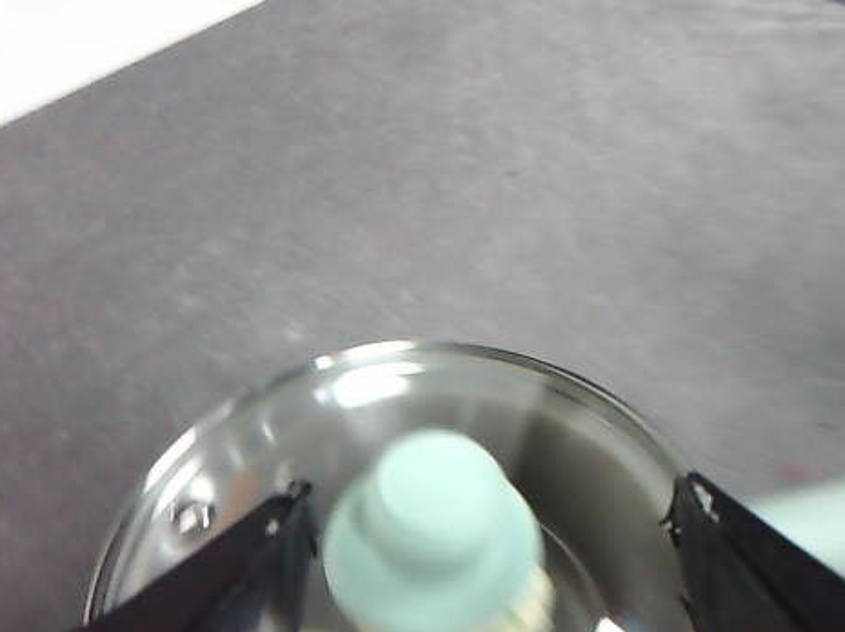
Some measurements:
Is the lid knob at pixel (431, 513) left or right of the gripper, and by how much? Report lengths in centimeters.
1.5 cm to the left
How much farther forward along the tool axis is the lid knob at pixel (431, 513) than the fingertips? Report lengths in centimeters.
4.2 cm
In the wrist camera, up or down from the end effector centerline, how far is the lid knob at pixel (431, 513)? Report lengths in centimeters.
3.0 cm down
